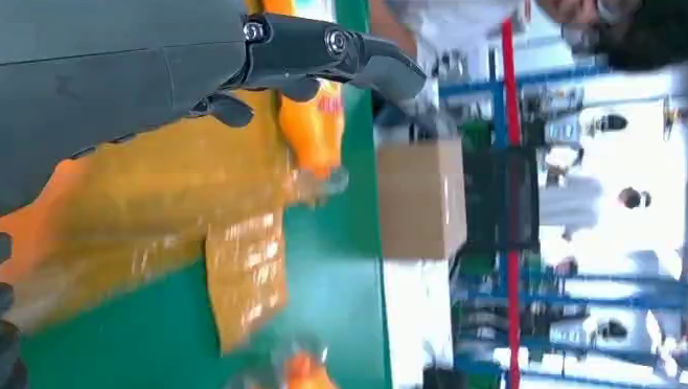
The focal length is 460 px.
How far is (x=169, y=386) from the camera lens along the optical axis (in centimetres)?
35.4

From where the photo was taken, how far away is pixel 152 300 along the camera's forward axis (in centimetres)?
34.0

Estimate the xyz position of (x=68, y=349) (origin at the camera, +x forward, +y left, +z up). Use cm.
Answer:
(27.4, 17.8, -10.0)

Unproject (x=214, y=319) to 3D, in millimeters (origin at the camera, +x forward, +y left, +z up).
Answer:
(408, 120, -116)

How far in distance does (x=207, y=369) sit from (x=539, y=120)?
3821mm

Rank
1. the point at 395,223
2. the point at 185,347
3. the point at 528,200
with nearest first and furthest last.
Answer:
the point at 185,347 < the point at 395,223 < the point at 528,200

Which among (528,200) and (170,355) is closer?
(170,355)

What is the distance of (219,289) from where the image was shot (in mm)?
408

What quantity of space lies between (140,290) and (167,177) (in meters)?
0.091

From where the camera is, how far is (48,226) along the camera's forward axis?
0.262 m

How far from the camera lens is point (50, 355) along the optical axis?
0.263m

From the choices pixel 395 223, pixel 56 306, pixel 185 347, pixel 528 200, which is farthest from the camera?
pixel 528 200

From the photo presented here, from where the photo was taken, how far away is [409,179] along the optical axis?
0.789 m

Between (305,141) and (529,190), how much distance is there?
5.591 ft

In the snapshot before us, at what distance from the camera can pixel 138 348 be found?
32.7 cm

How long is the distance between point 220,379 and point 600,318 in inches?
162.71

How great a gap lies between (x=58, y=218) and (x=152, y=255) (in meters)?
0.084

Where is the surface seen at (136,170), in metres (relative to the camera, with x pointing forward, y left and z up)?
(0.328, 0.155, 0.018)

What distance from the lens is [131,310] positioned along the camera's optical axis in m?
0.321

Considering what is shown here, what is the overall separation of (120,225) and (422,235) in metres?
0.564

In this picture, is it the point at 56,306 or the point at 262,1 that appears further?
the point at 262,1

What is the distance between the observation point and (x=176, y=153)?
367 mm
